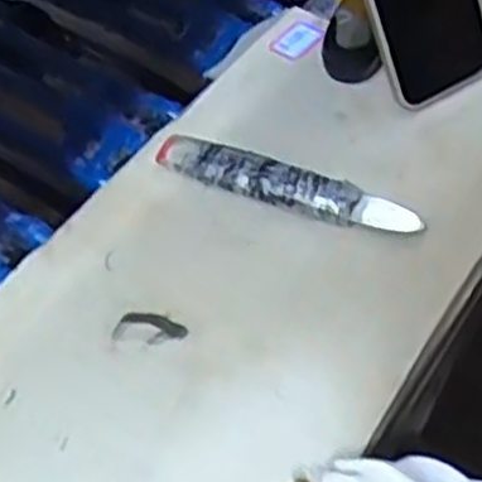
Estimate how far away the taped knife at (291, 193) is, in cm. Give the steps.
Edge pixels: (160, 147), (424, 230)
Actual size across the line of sight ≈ 16.7 cm
Apparent size = sqrt((424 - 160)^2 + (230 - 147)^2) = 277 px
Focal length ≈ 890 px
Distance from the camera = focal length * actual size / apparent size = 890 * 16.7 / 277 = 53.7 cm
